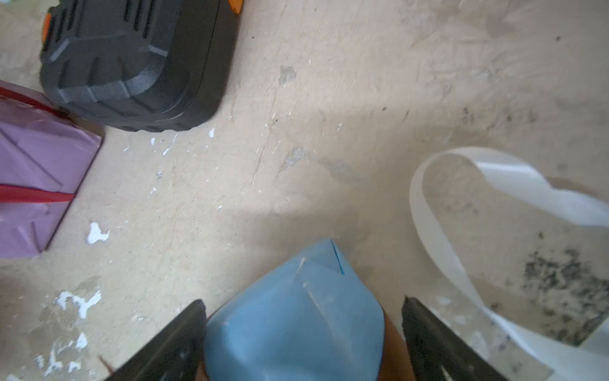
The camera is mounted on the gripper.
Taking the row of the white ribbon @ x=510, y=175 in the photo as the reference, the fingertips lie below it.
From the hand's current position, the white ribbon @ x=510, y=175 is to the right.
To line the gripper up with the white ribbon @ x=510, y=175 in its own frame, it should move 5.1 inches right and 1.4 inches up.
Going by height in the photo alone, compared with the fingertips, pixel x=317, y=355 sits lower.
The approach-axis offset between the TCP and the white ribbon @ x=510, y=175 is 2.5 inches.
